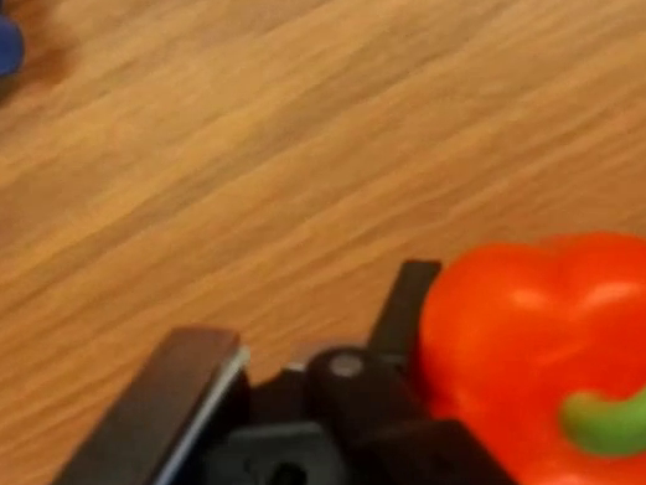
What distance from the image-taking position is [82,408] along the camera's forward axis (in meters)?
0.30

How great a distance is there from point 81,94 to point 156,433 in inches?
8.00

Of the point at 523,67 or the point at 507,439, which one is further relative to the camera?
the point at 523,67

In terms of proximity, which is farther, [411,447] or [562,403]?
[562,403]

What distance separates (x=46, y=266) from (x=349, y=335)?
0.10m

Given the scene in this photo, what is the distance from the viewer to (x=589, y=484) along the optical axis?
0.423ft

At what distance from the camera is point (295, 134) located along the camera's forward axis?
0.28 m

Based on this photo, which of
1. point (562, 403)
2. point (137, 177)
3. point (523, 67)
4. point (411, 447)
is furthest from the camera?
point (137, 177)

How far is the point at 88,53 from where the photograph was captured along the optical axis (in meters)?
0.29

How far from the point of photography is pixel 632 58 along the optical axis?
262mm

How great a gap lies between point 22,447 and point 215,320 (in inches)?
3.07

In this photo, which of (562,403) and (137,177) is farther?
(137,177)

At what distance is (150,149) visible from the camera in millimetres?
288

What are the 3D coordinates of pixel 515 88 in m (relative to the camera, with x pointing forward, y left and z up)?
(0.269, -0.058, 0.046)

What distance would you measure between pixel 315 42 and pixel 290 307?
0.269 ft

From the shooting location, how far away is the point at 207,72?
28.2 centimetres

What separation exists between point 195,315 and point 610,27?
0.15 m

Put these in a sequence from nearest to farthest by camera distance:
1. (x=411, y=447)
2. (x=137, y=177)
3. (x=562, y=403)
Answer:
(x=411, y=447) < (x=562, y=403) < (x=137, y=177)

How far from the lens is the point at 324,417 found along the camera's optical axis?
120 millimetres

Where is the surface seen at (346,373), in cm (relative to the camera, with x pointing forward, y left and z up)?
(12.6, -0.3, -1.8)

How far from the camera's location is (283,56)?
0.28 metres

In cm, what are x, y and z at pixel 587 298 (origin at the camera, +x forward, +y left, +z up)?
(13.3, -3.9, -0.8)

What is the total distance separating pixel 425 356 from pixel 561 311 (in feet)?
0.07
